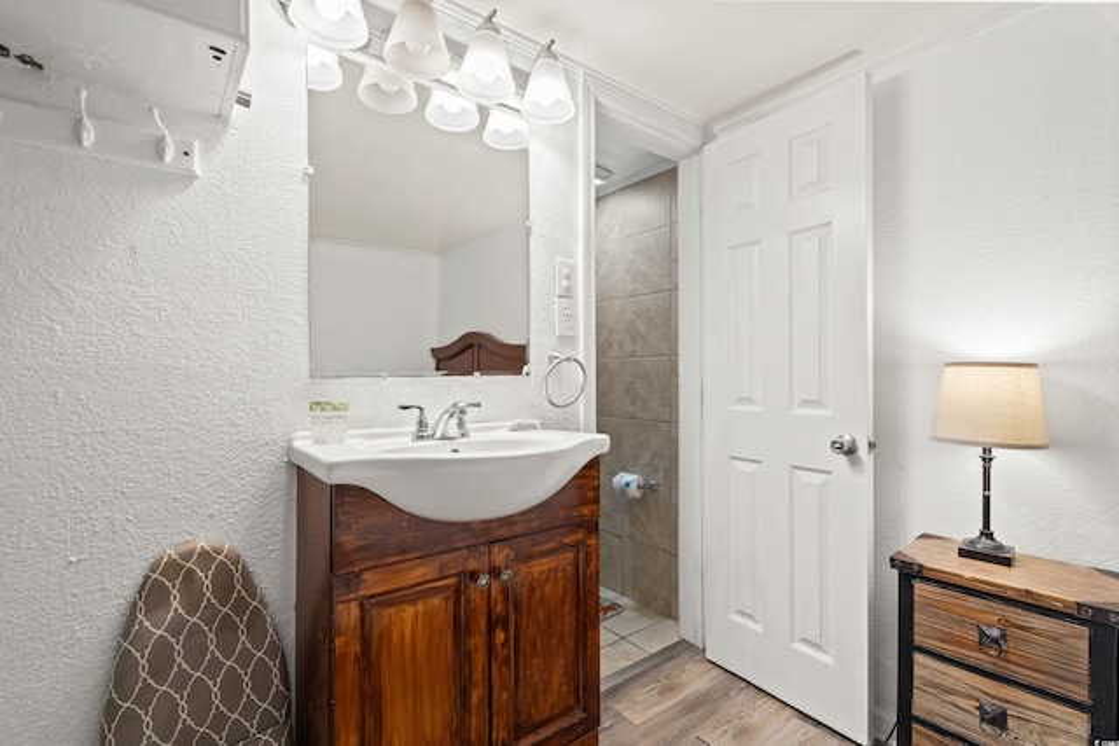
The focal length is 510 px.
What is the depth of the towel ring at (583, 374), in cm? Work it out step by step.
Edges: (561, 353), (561, 409)
Real span ≈ 18.8 cm
Apparent span = 409 − 353 = 56 px
Depth = focal length × real span / apparent span = 510 × 18.8 / 56 = 171.2 cm
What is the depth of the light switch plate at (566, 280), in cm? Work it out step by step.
Edges: (565, 259), (565, 298)
Real span ≈ 13.4 cm
Apparent span = 298 − 259 = 39 px
Depth = focal length × real span / apparent span = 510 × 13.4 / 39 = 175.2 cm
